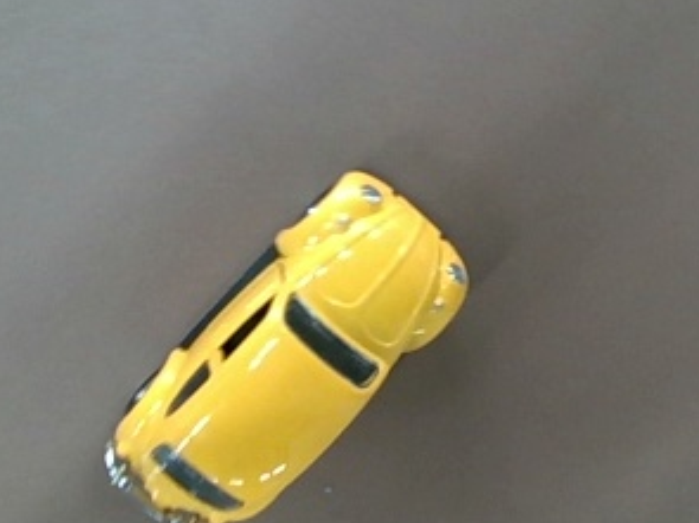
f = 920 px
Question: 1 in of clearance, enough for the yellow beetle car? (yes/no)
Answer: No

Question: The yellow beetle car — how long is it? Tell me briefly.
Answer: The overall length of the yellow beetle car works out to 4 in.

